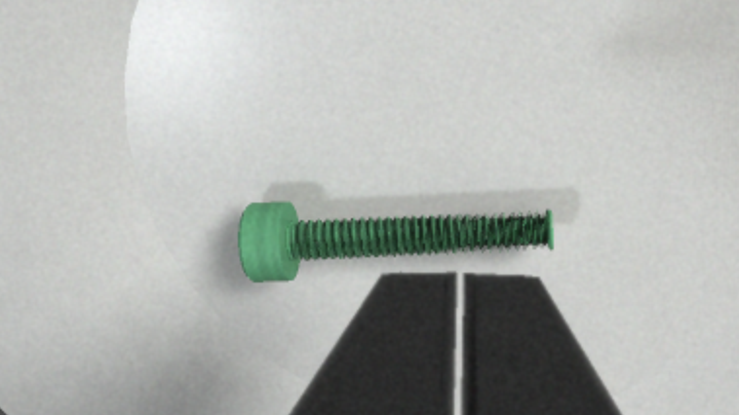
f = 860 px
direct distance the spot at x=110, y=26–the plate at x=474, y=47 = 6.6 cm
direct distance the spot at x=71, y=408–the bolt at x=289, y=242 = 6.6 cm
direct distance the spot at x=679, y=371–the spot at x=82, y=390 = 12.6 cm
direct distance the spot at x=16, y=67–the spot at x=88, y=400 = 7.2 cm
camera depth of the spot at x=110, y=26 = 15.9 cm
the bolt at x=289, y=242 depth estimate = 16.2 cm
